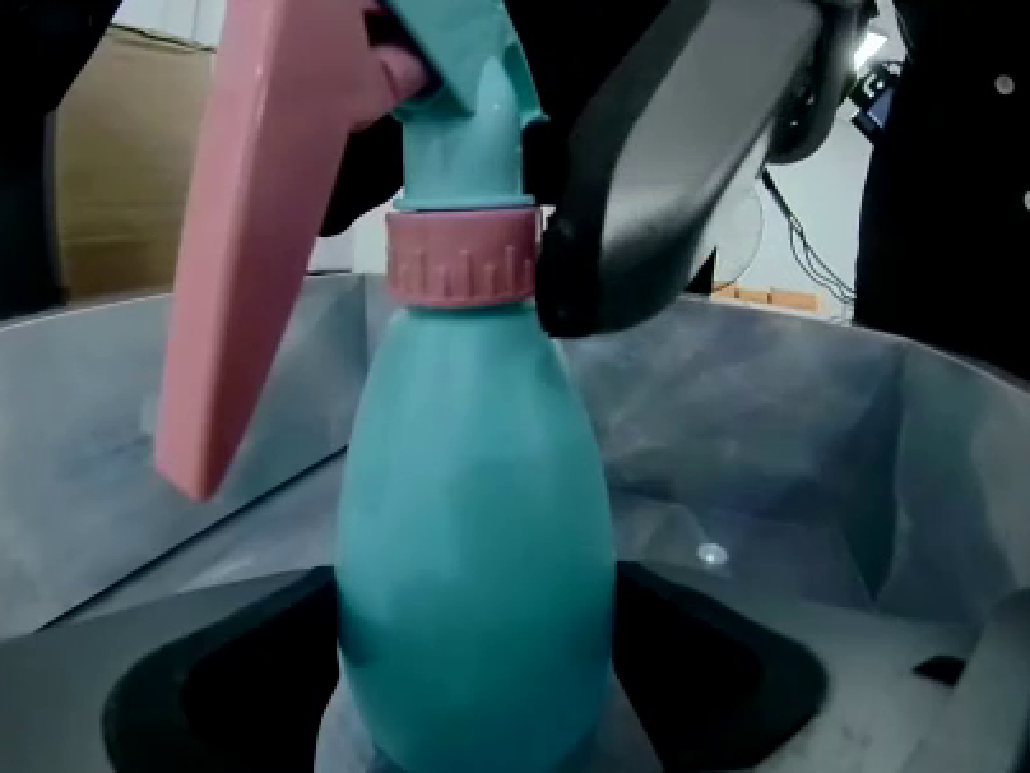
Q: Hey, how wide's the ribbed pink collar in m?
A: 0.012 metres
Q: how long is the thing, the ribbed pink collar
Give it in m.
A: 0.019 metres
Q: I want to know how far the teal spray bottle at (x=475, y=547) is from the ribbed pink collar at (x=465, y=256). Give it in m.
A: 0.036 metres
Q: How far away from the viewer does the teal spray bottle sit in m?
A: 0.047 metres
